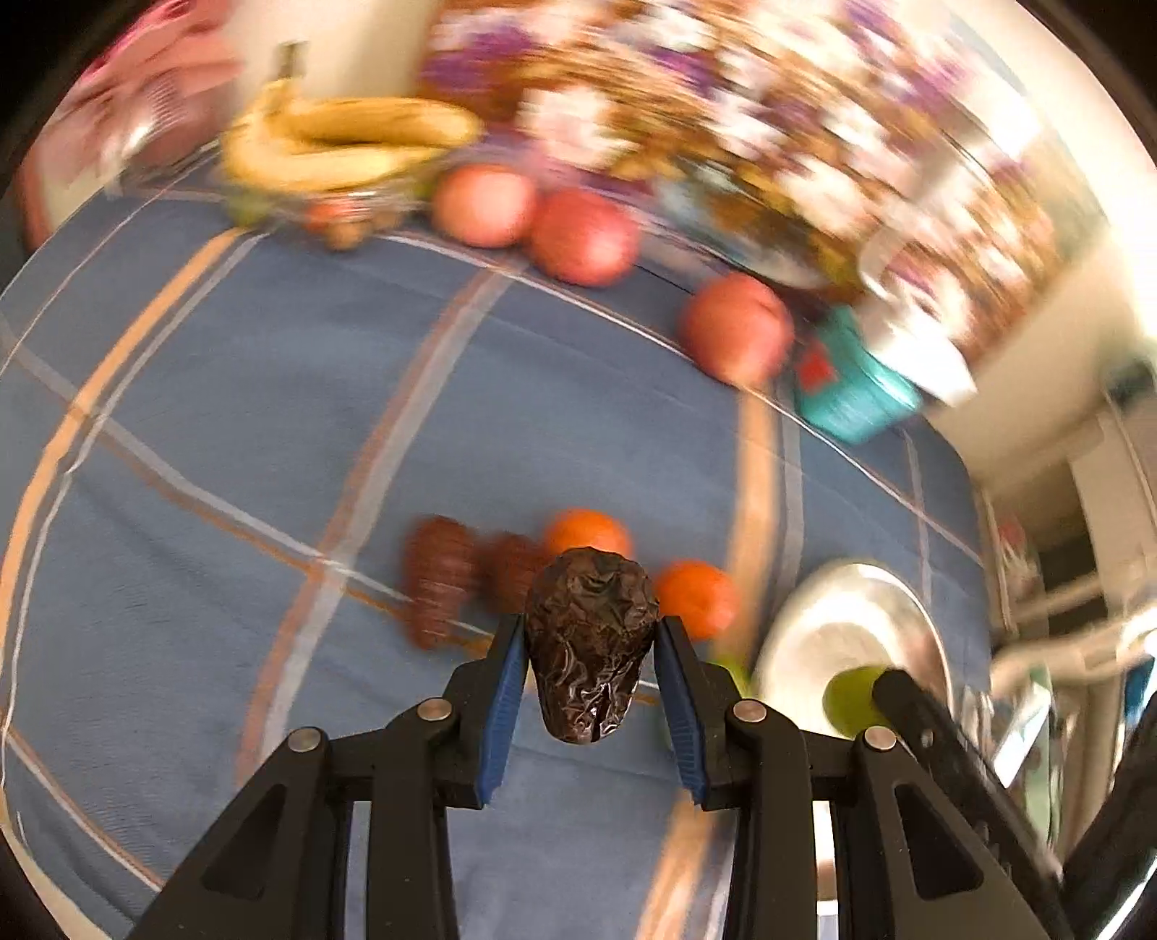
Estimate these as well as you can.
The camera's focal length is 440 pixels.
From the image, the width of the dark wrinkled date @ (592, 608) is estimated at 3 centimetres.
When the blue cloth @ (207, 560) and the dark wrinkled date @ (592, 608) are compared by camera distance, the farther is the blue cloth.
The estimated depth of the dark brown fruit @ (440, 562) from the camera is 17 centimetres.
